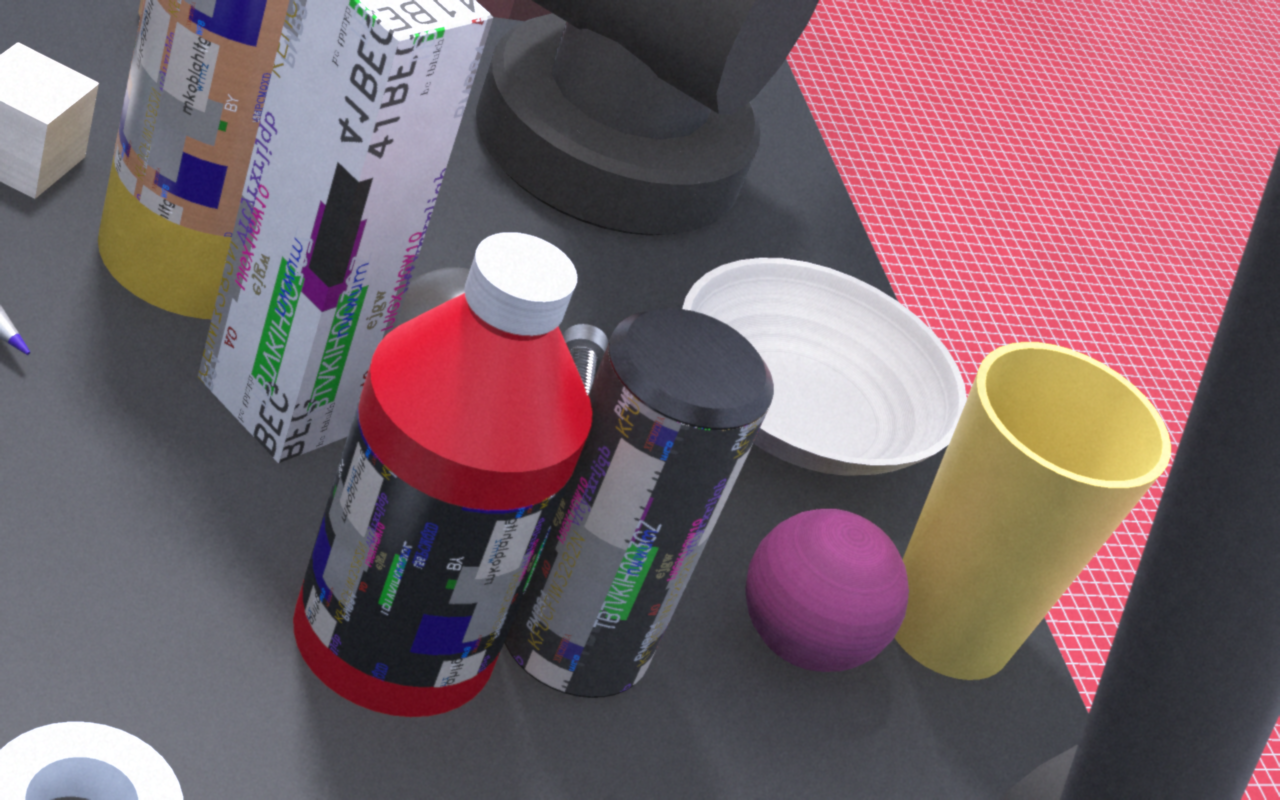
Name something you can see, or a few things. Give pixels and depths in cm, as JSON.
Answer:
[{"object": "cup", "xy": [1022, 505], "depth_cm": 74.7}, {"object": "block", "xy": [41, 119], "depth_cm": 82.8}]

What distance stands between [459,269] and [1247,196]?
2188mm

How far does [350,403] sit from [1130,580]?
4.988 feet

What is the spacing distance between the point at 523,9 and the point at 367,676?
1214mm

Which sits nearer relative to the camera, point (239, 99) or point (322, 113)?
point (322, 113)

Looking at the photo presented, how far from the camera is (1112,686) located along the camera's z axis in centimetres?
50.1

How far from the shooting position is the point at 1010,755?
2.593 feet

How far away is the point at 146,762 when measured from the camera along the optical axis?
2.136ft

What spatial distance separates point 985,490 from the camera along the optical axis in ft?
2.47

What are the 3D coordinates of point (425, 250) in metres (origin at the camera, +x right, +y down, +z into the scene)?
(-0.086, -0.060, 0.900)

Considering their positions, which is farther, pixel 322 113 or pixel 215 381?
pixel 215 381

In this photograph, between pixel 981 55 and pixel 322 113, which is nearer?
pixel 322 113

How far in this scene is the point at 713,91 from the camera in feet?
2.95

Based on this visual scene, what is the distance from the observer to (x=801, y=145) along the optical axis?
3.430ft

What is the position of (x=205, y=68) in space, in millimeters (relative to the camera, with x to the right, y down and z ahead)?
(-147, -112, 759)

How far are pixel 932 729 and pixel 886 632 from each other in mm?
47

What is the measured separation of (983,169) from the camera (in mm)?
2673

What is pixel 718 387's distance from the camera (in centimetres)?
67.3
